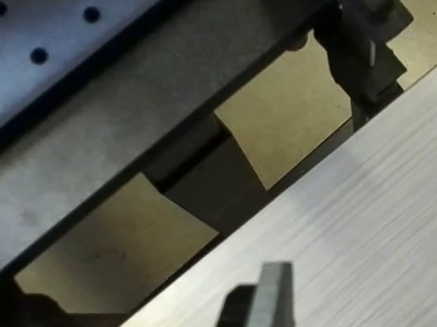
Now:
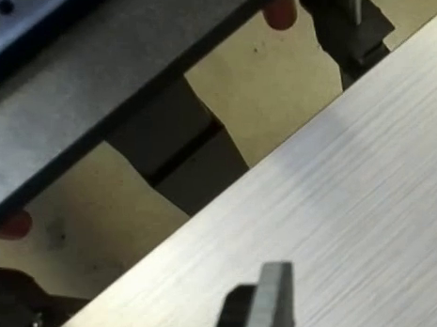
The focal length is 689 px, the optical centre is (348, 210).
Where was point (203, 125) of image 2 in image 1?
[214, 133]
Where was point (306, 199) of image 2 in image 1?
[320, 235]
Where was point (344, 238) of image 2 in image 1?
[356, 272]
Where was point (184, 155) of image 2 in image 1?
[193, 163]
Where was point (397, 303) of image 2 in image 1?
out of view
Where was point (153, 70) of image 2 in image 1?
[178, 116]
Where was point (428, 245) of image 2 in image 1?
[435, 281]
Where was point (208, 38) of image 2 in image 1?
[230, 85]
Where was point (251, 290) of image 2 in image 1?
on the gripper
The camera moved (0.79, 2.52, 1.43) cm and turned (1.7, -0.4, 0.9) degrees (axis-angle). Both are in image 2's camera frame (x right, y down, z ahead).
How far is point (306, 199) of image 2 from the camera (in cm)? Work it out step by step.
Match in image 1: (320, 235)
Lens distortion: small
Without the rotation = (320, 235) rotated by (-1.7, 0.4, -0.9) degrees = (325, 256)
Disparity in y = 256 − 199 = 57 px
Pixels from centre = 256 − 210 = 46 px
Depth = (focal length × move down − pixels from centre × move ahead) ÷ disparity = (689 × 2.52 − 46 × 1.43) ÷ 57 = (1736.28 − 65.78) ÷ 57 = 1670.5 ÷ 57 = 29.3 cm
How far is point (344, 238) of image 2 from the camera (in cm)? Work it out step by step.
Match in image 1: (356, 272)
Lens distortion: small
Without the rotation = (356, 272) rotated by (-1.7, 0.4, -0.9) degrees = (362, 293)
Disparity in y = 293 − 238 = 55 px
Pixels from centre = 293 − 210 = 83 px
Depth = (focal length × move down − pixels from centre × move ahead) ÷ disparity = (689 × 2.52 − 83 × 1.43) ÷ 55 = (1736.28 − 118.69) ÷ 55 = 1617.59 ÷ 55 = 29.4 cm
